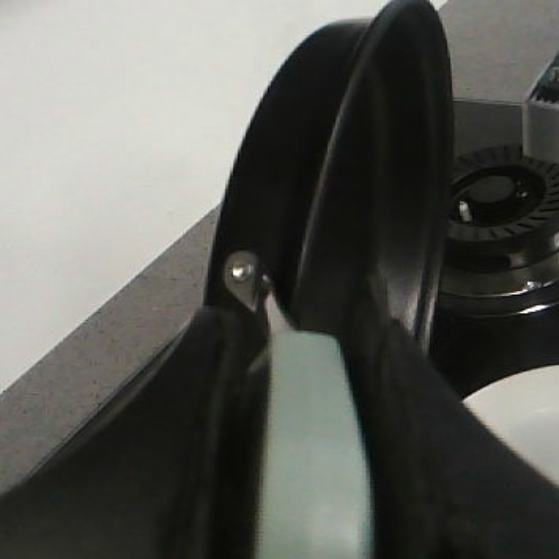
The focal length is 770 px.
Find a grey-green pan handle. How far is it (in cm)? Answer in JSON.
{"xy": [314, 518], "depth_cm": 7.7}
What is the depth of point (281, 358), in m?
0.103
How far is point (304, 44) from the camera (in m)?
0.176
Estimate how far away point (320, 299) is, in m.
0.233
